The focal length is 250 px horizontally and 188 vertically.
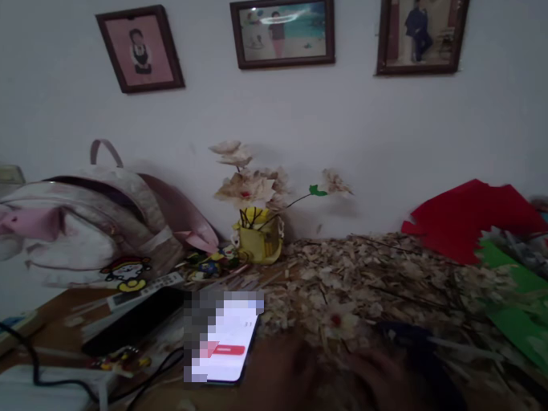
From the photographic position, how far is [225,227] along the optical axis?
2.323ft

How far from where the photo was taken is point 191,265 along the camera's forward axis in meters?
0.616

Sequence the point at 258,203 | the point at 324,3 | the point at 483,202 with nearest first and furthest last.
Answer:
the point at 258,203, the point at 324,3, the point at 483,202

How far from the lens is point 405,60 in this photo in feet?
1.352

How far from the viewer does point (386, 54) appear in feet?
1.358

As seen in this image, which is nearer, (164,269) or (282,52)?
(282,52)

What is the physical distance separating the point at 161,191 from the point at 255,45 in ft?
1.645

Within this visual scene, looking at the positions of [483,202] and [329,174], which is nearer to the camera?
[329,174]

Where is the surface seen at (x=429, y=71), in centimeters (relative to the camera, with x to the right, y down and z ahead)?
(30.9, -35.5, 42.2)

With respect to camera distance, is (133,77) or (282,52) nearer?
(282,52)

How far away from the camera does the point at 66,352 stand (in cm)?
43.9

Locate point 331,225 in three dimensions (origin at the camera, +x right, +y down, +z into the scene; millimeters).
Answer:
(152, 66, 653)

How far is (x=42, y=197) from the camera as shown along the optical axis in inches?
17.93

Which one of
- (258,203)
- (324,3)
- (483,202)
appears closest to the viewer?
(258,203)

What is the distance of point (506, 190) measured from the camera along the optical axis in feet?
1.638

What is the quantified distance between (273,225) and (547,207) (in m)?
0.604

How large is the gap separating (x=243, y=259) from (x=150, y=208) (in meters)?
0.244

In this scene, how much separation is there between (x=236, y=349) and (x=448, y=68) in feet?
2.411

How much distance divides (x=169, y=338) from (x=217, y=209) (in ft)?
1.136

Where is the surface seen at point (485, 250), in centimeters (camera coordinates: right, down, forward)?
(46.2, 13.2, 52.3)

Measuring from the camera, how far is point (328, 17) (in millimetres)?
406

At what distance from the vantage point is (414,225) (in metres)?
0.568

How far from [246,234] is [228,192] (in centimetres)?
25.9
